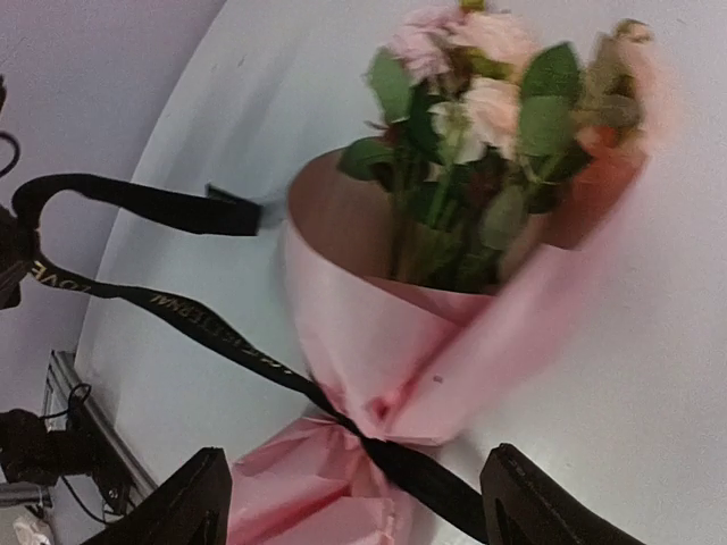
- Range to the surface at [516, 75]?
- around 20.0 cm
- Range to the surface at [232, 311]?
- around 35.1 cm
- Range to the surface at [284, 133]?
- around 36.7 cm
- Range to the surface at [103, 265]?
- around 50.9 cm
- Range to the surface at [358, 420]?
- around 20.4 cm
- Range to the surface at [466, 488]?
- around 19.5 cm
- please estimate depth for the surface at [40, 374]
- around 49.3 cm
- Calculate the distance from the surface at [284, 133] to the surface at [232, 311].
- around 18.1 cm
